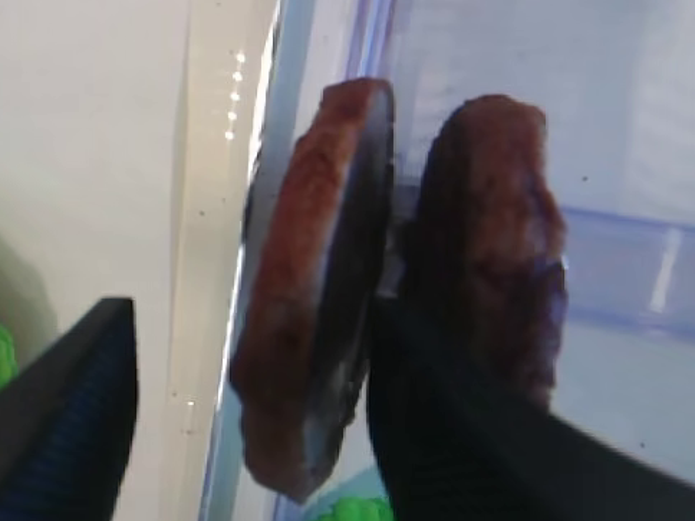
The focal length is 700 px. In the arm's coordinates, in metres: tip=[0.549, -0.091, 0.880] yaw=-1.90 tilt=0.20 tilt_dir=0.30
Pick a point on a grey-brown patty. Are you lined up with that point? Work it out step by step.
Grey-brown patty: at (313, 294)
Going straight down, the gripper lands at: (251, 342)
Gap right in the picture ≈ 0.010 m
Gap up in the picture ≈ 0.010 m
Picture right, in the arm's axes = (cos(yaw), sin(yaw)) = (cos(-1.90), sin(-1.90)) = (-0.323, -0.946)
Picture up, in the arm's axes = (-sin(yaw), cos(yaw)) = (0.946, -0.323)
Move = gap right · picture right + gap up · picture up = 0.010 · (-0.323, -0.946) + 0.010 · (0.946, -0.323) = (0.006, -0.013) m
Goal = tip + move = (0.549, -0.091) + (0.006, -0.013) = (0.555, -0.104) m
Distance to move = √(0.006² + (-0.013)²) = 0.014 m
Lined up (within 0.02 m)? 0.014 < 0.02, so yes
